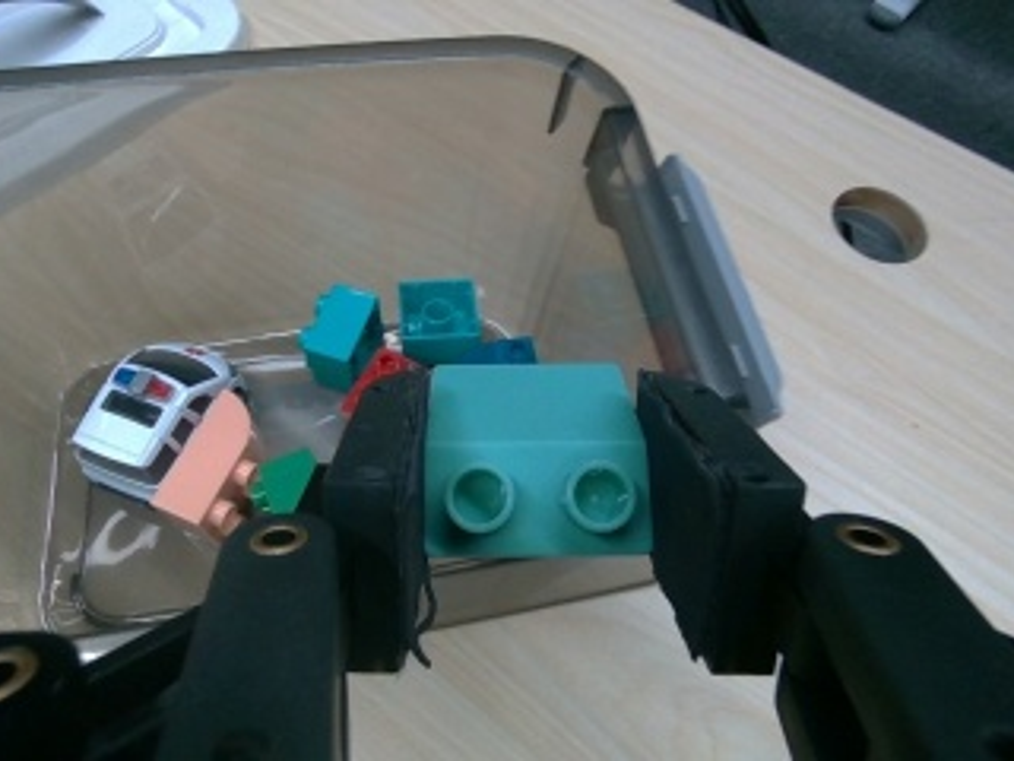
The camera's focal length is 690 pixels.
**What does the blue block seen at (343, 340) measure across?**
26 millimetres.

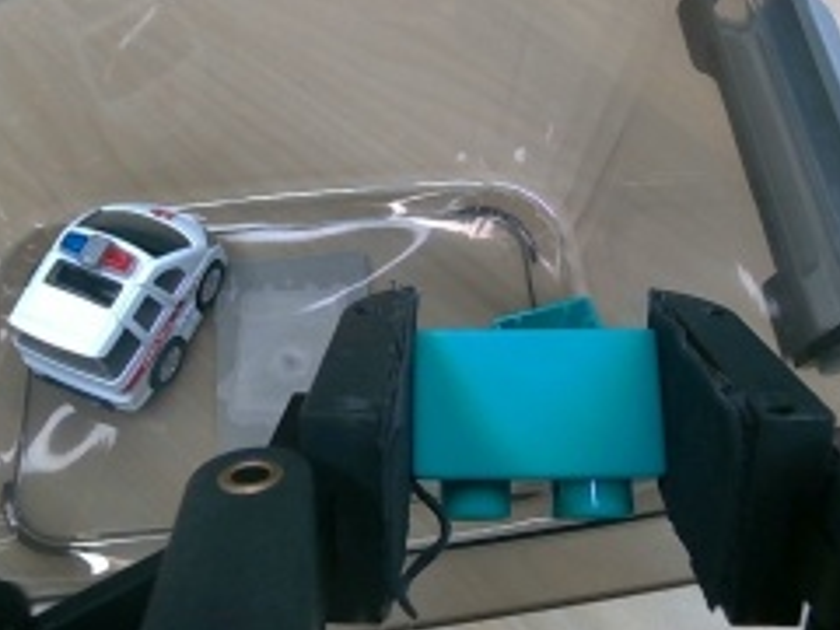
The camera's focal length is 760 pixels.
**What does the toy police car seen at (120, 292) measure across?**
46 millimetres.

